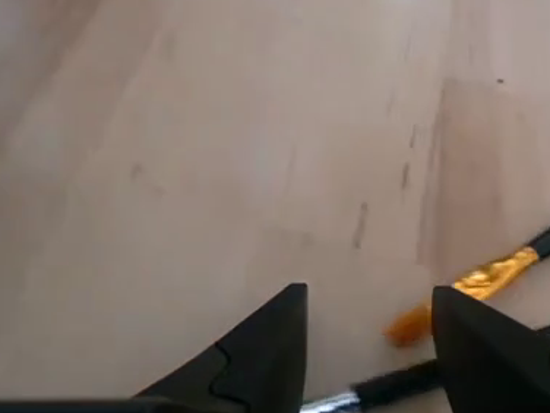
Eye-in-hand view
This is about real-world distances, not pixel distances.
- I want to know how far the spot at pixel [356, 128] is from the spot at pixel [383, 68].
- 1.0 in
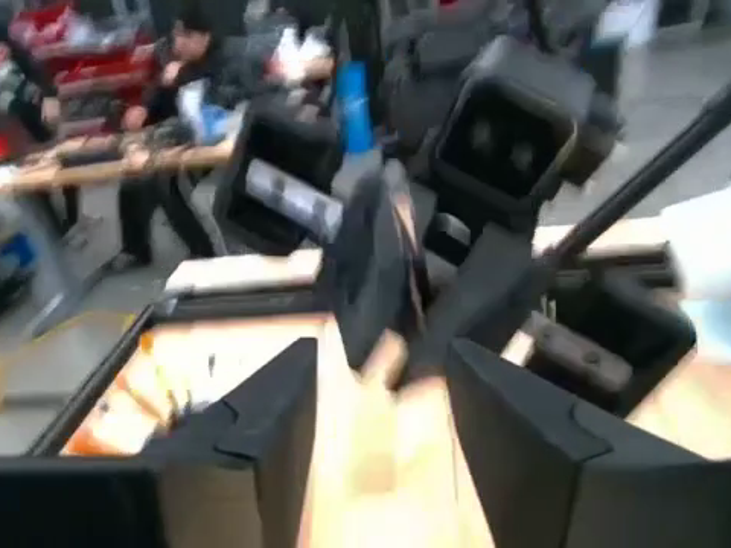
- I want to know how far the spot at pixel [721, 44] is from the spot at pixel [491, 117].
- 223.3 in
